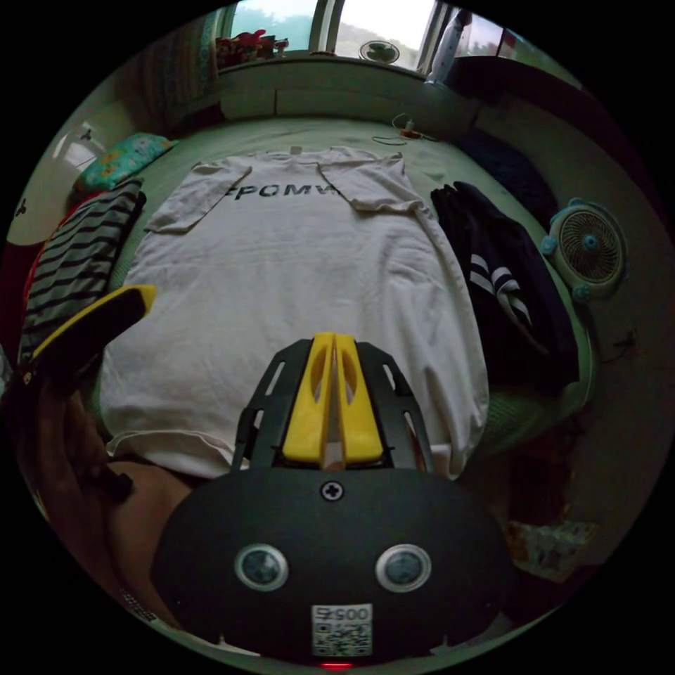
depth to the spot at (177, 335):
23.6 cm
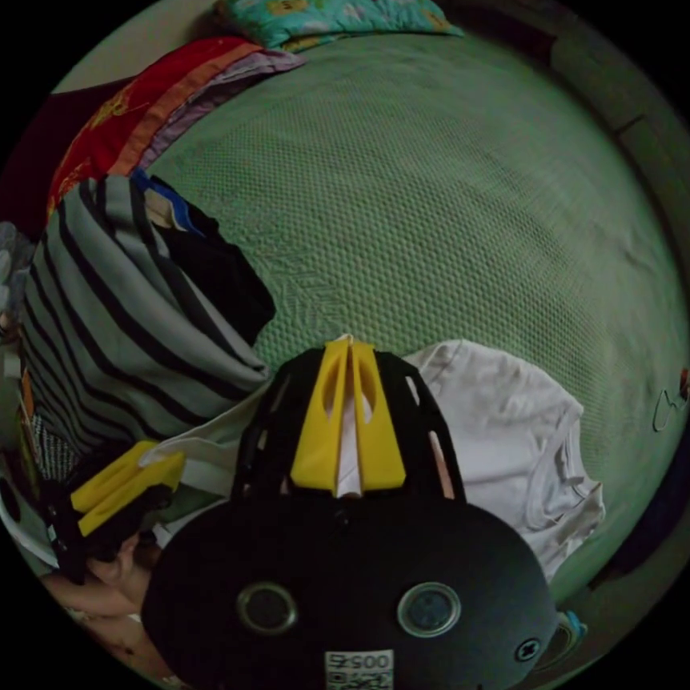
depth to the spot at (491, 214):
21.8 cm
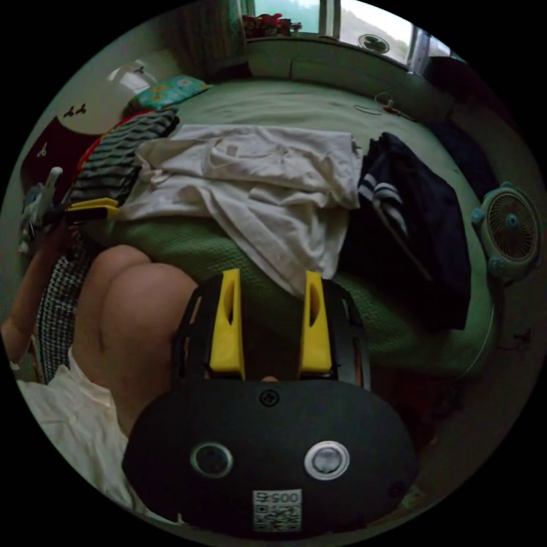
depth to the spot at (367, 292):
24.8 cm
